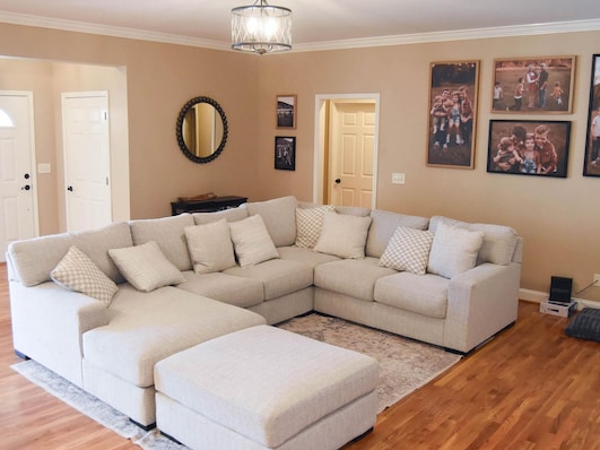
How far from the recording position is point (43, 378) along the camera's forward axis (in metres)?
3.96

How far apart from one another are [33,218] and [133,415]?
4750 mm

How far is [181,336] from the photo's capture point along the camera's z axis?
345 cm

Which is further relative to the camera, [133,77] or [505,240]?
[133,77]

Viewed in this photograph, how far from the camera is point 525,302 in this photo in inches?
231

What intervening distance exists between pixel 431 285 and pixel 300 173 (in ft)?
10.6

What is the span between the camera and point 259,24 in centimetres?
363

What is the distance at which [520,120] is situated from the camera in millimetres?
5724

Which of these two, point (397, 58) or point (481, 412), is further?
point (397, 58)

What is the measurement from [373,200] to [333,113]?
5.23ft

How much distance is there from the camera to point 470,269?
4684 mm

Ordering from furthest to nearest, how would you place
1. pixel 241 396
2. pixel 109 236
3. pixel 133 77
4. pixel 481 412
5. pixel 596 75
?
pixel 133 77 → pixel 596 75 → pixel 109 236 → pixel 481 412 → pixel 241 396

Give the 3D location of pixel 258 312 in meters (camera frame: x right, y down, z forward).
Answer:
(-0.34, 0.70, 4.81)

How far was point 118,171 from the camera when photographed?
259 inches

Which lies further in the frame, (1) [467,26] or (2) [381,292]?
(1) [467,26]

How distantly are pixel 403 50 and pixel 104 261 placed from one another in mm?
3893

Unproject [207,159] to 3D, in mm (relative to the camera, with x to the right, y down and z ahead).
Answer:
(-1111, -780, 7175)

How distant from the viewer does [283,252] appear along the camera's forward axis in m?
5.59

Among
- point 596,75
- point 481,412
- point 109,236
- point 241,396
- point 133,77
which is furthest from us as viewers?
point 133,77

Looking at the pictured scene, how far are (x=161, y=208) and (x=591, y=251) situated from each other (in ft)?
14.6

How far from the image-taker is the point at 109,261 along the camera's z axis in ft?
14.2

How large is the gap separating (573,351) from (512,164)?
1.95 metres

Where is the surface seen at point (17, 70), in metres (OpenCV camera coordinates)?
(-3.31, -1.81, 7.00)
